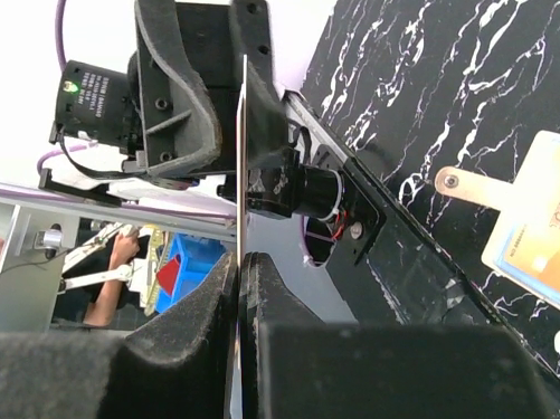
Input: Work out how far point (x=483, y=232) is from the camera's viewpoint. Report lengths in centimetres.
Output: 34.6 cm
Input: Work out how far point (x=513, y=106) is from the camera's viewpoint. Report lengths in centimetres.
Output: 34.3 cm
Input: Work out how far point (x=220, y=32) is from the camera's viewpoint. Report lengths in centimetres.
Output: 24.4 cm
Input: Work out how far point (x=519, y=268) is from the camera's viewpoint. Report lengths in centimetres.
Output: 30.5 cm
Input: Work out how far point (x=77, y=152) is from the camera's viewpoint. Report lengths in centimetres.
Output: 52.4 cm
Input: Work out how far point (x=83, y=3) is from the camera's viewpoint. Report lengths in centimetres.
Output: 66.3 cm
